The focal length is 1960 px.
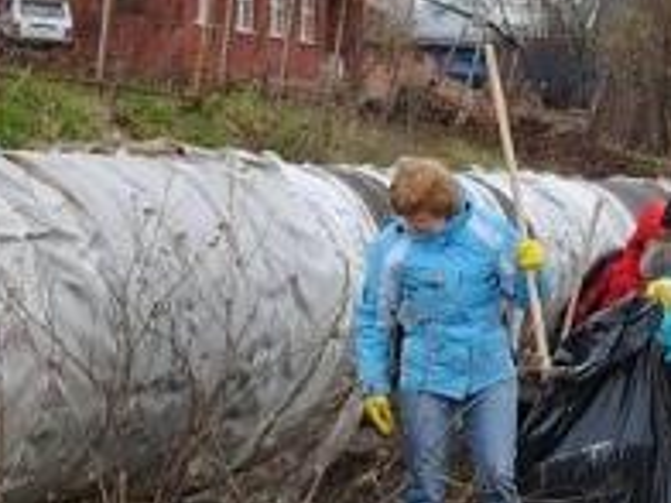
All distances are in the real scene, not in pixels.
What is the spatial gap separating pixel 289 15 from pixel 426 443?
2153 centimetres

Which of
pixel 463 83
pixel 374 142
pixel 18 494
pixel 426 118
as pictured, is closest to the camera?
pixel 18 494

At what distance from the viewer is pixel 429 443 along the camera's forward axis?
5.85 meters

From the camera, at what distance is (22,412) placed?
5.31 metres

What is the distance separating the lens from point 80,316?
562cm

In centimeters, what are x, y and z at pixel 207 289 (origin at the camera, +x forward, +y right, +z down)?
(632, -41, 12)

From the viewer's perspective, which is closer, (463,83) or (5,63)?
(5,63)

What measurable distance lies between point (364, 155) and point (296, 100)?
1.87 m

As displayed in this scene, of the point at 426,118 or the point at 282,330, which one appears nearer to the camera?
the point at 282,330

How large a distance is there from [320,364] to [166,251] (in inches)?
42.9

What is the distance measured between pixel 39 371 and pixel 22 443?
20 centimetres

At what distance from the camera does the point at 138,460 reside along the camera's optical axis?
5961 millimetres

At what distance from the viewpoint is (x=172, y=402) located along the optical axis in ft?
19.9

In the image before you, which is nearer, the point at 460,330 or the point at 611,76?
the point at 460,330

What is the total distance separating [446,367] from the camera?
5.82 m

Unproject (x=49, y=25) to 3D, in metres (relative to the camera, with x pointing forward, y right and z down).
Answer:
(17.28, -2.48, -1.96)

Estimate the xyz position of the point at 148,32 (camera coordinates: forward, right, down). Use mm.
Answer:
(21486, -2016, -2373)

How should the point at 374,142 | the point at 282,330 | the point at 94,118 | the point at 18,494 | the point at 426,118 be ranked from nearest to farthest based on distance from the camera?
the point at 18,494 < the point at 282,330 < the point at 94,118 < the point at 374,142 < the point at 426,118

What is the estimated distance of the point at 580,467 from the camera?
5.78 metres

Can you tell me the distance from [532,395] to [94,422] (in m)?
1.94

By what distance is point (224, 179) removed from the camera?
23.2 ft

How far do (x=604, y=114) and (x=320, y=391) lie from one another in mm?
23481

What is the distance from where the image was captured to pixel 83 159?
641cm
